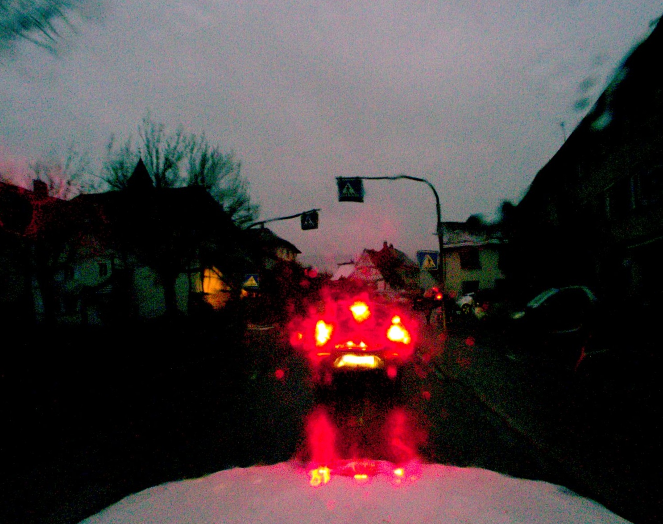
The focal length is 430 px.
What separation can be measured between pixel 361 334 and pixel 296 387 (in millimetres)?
1440

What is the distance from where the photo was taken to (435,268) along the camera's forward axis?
1692 cm

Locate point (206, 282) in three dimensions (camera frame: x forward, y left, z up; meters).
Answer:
(31.56, 8.99, -1.51)

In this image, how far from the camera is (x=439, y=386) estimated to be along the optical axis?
284 inches

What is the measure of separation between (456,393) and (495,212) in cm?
4109

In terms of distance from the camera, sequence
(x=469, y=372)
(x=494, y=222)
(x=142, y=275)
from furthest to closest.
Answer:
1. (x=494, y=222)
2. (x=142, y=275)
3. (x=469, y=372)

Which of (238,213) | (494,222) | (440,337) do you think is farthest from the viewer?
(494,222)

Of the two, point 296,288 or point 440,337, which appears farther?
point 296,288

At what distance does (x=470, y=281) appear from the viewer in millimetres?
40742

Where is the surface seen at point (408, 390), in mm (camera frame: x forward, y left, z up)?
(6965, -1277, -2091)

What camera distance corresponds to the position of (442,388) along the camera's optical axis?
7.05m

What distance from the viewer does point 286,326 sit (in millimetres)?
24108

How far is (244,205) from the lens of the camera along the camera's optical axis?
1710 cm

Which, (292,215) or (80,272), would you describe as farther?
(80,272)

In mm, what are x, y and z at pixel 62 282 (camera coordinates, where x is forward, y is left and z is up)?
(31681, 19328, -1481)

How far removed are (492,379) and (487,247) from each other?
35.1 m

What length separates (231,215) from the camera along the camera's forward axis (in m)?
17.4

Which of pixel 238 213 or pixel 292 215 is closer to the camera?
pixel 238 213

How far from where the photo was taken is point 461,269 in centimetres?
4097

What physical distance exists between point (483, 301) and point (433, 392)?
50.4 feet

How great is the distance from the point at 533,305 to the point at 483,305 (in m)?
9.21

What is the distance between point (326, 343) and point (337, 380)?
635 mm

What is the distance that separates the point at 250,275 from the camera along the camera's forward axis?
85.7 feet
